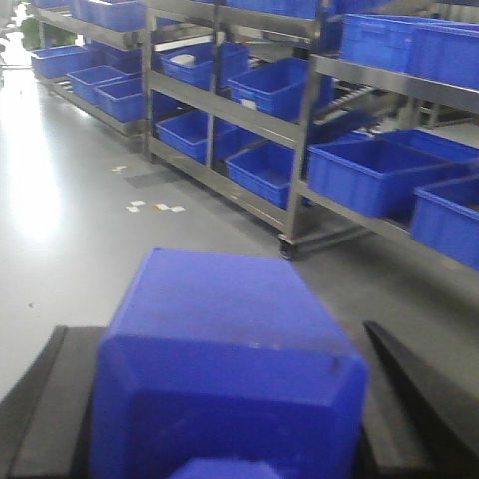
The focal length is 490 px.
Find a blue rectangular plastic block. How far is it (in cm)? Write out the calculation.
Pixel: (226, 363)
Edge pixels: (97, 363), (366, 373)
Span in the image = sqrt((366 - 97)^2 + (373 - 363)^2) = 269 px
True span ≈ 4.3 cm
Distance = focal length * true span / span in the image = 490 * 4.3 / 269 = 7.8 cm
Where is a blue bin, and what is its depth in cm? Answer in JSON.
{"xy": [197, 74], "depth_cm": 265.9}
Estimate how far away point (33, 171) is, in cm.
290.2
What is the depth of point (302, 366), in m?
0.078
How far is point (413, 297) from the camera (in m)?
1.937
